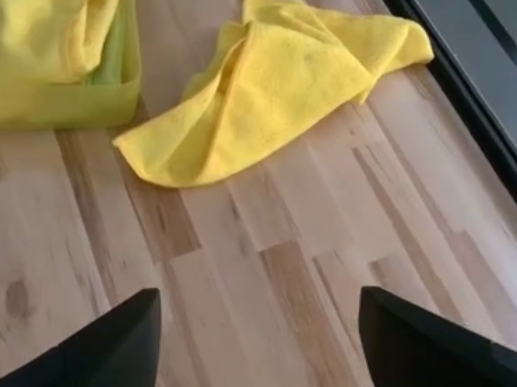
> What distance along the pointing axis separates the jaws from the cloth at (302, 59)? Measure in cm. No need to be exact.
36 cm
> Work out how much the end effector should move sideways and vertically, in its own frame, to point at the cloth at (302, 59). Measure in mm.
68 mm to the right, 56 mm up
